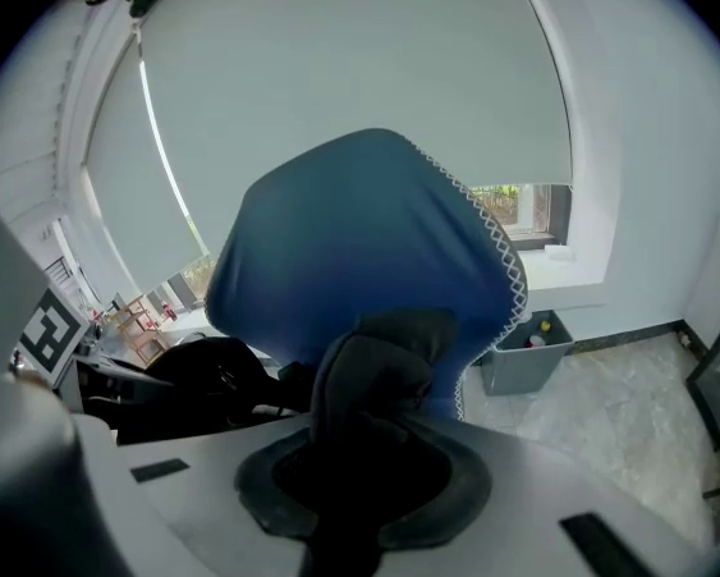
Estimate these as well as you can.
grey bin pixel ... (526, 353)
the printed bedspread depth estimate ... printed bedspread not visible
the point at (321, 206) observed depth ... 21.6 cm
